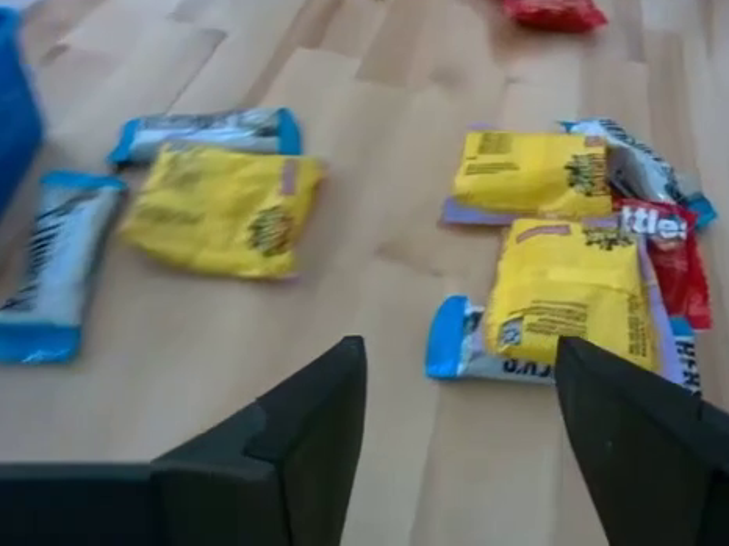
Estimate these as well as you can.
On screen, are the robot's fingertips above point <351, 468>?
Yes.

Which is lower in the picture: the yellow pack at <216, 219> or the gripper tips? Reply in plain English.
In the picture, the gripper tips appear lower than the yellow pack at <216, 219>.

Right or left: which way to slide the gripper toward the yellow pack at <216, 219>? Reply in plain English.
The yellow pack at <216, 219> lies to the gripper's left.

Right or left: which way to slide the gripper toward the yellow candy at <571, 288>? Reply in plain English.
The yellow candy at <571, 288> lies to the gripper's right.

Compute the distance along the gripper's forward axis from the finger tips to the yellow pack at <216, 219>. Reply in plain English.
In the gripper's forward direction, the gap from the tips to the yellow pack at <216, 219> measures 11.3 centimetres.

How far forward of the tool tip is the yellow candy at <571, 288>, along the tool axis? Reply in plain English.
The remaining forward travel before the fingers are even with the yellow candy at <571, 288> is 8.3 centimetres.

